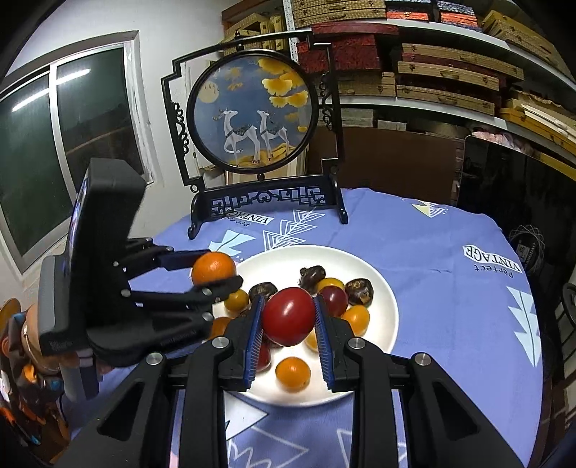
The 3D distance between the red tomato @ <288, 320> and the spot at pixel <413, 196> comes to 1.15 metres.
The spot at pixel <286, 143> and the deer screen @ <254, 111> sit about 0.11 metres from each other.
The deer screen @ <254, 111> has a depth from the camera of 0.43 metres.
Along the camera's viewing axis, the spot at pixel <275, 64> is 0.36 metres out.
